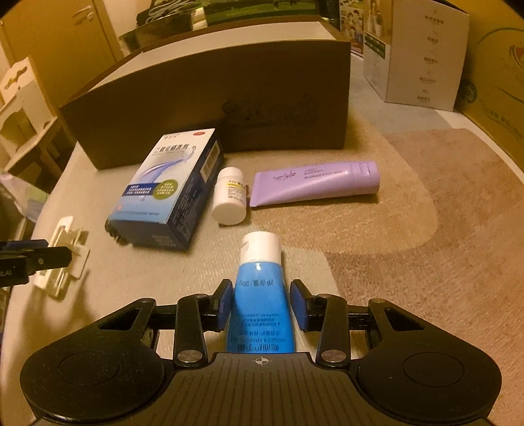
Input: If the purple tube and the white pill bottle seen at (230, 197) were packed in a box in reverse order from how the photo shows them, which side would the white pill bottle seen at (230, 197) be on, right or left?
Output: right
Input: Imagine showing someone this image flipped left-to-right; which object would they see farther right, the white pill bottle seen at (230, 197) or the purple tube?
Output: the white pill bottle
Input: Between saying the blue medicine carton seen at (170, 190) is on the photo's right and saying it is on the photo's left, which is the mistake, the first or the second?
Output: the first
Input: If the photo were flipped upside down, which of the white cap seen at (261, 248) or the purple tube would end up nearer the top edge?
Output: the white cap
